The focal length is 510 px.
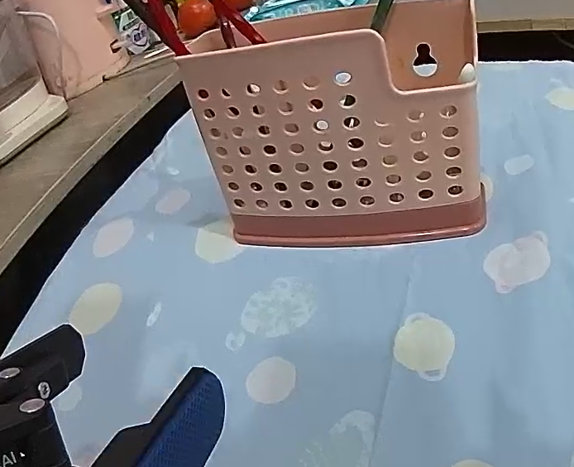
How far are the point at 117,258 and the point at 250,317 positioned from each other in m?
0.159

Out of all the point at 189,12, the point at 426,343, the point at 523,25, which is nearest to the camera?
the point at 426,343

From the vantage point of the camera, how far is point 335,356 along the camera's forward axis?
0.286 m

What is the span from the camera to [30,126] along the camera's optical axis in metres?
0.636

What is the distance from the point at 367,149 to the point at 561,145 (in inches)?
7.05

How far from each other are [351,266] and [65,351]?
0.688ft

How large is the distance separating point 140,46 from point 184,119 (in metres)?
0.386

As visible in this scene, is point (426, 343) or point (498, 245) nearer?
point (426, 343)

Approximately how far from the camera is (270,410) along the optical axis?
0.897 feet

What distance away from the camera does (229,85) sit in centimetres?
30.8

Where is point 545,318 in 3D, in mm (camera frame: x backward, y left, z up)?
(-252, -139, -48)

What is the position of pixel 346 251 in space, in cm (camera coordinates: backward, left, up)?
(-34.9, -4.1, -1.2)

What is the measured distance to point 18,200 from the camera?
507 millimetres

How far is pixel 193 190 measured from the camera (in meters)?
0.466

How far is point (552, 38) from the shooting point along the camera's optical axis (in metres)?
0.559

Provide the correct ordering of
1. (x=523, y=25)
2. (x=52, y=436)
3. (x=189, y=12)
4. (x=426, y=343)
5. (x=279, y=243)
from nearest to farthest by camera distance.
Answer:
(x=52, y=436)
(x=426, y=343)
(x=279, y=243)
(x=523, y=25)
(x=189, y=12)

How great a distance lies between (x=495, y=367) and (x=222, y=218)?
25.0cm

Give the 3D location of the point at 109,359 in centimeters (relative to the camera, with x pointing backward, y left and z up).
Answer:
(-34.2, 13.0, -8.6)

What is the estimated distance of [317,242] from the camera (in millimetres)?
359

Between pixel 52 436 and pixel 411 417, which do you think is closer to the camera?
pixel 52 436

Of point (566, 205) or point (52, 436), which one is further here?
point (566, 205)

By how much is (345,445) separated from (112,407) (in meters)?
0.158

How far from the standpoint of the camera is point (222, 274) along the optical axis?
37.0 centimetres
